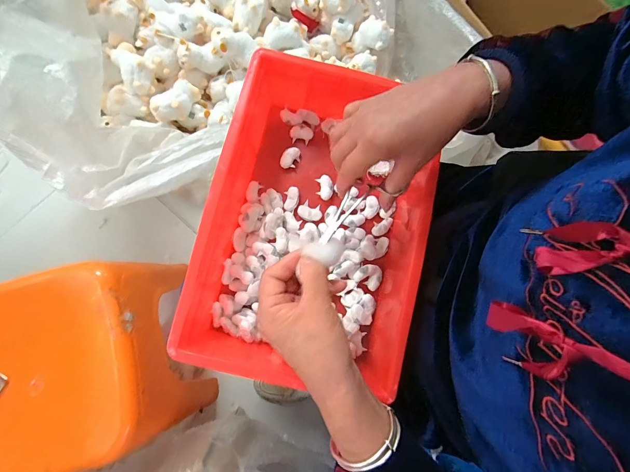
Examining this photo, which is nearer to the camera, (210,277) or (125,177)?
(210,277)

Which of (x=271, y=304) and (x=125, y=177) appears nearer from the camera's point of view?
(x=271, y=304)

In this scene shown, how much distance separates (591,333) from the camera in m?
0.20

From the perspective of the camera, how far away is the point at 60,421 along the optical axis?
49.4 centimetres

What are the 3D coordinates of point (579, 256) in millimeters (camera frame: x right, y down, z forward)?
(187, 15, 217)

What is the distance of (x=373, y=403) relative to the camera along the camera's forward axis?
27.9 centimetres

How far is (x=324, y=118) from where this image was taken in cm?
45.3

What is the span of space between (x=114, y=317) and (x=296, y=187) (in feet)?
1.21

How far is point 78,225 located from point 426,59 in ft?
3.41

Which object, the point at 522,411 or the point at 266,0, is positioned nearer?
the point at 522,411

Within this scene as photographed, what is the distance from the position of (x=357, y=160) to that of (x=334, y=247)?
3.30 inches

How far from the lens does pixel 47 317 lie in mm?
544

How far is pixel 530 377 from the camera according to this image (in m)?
0.22

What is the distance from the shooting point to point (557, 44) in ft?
0.94

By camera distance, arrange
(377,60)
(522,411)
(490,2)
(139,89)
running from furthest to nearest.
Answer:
1. (490,2)
2. (377,60)
3. (139,89)
4. (522,411)

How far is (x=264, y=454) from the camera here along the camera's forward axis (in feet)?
1.75

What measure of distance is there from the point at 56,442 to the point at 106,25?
87.3 centimetres

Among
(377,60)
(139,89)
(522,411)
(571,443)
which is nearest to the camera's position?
(571,443)

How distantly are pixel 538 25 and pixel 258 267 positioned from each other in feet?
4.32

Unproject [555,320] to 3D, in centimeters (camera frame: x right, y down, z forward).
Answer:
(17.4, 6.2, 22.2)

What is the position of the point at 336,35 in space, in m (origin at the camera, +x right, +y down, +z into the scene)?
(0.059, -0.546, 0.835)

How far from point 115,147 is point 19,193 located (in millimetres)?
479

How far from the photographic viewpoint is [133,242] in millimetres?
903
